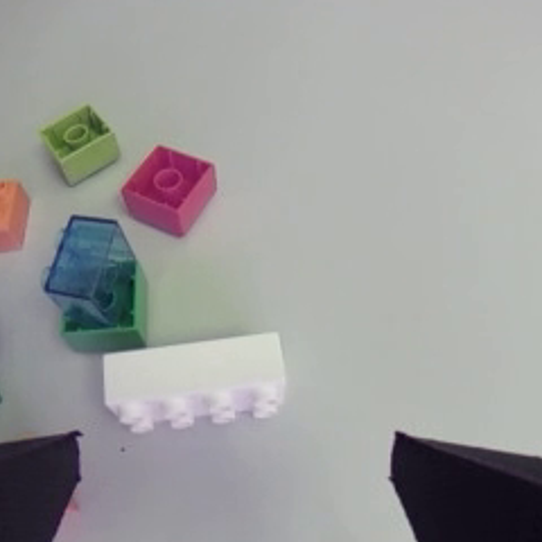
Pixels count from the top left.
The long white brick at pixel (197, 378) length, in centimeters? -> 6.3cm
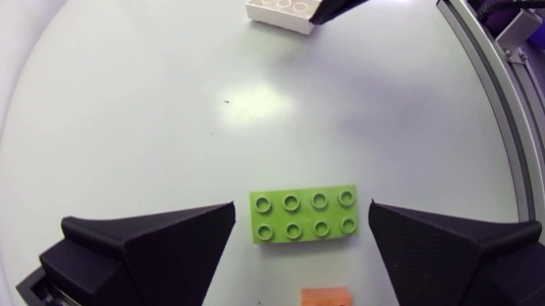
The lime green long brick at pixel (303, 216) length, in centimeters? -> 6.1cm
